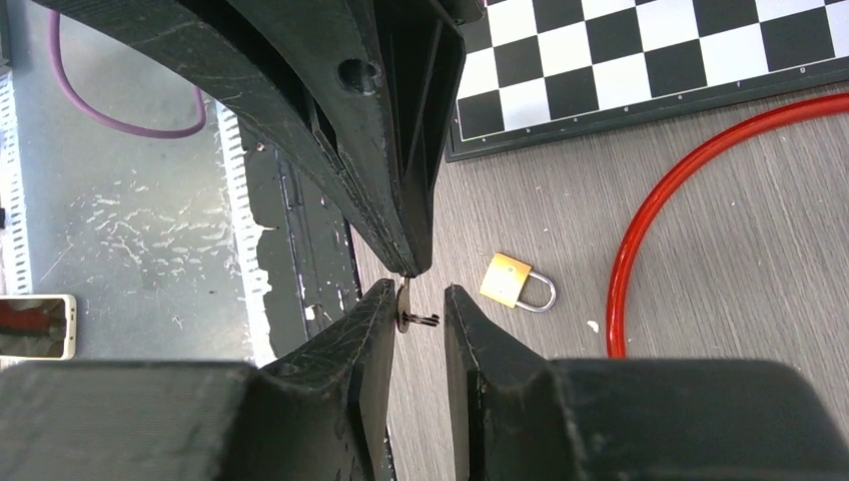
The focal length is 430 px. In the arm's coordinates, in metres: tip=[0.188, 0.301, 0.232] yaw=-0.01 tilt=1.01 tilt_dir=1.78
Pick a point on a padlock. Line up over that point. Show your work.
Padlock: at (508, 273)
Going straight down, the gripper lands at: (505, 285)
Gap right in the image ≈ 0.002 m
Gap up in the image ≈ 0.010 m
Image right, in the arm's axes = (cos(yaw), sin(yaw)) = (cos(-0.01), sin(-0.01)) = (1.000, -0.010)
Image up, in the arm's axes = (-sin(yaw), cos(yaw)) = (0.010, 1.000)
Move = gap right · image right + gap up · image up = 0.002 · (1.000, -0.010) + 0.010 · (0.010, 1.000) = (0.002, 0.010) m
New position = tip + move = (0.188, 0.301) + (0.002, 0.010) = (0.190, 0.311) m
Distance to move = √(0.002² + 0.010²) = 0.010 m
Lined up before moving (within 0.02 m)? 0.010 < 0.02, so yes
